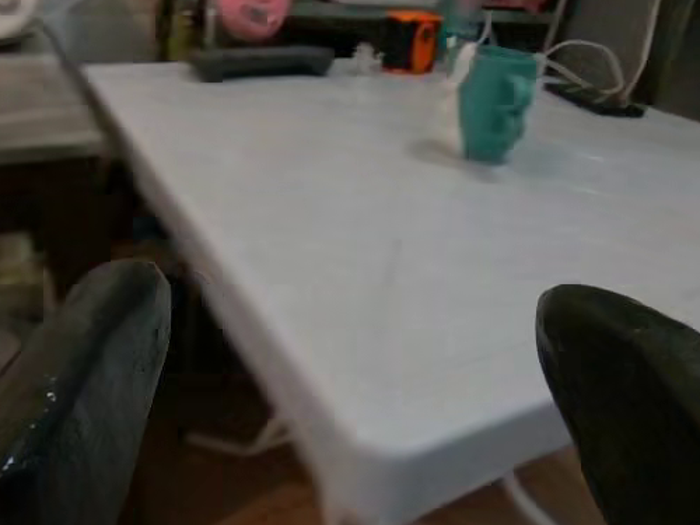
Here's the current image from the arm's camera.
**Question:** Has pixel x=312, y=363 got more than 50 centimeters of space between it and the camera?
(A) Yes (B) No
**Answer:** (B) No

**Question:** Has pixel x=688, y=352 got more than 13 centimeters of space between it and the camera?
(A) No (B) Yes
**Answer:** (A) No

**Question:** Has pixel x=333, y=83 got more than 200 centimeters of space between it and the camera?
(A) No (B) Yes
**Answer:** (A) No

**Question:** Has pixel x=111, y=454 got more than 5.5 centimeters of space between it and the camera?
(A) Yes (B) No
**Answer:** (A) Yes

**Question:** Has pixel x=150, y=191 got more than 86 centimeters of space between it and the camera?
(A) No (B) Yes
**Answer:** (A) No

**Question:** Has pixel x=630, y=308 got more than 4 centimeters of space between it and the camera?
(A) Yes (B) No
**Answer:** (A) Yes

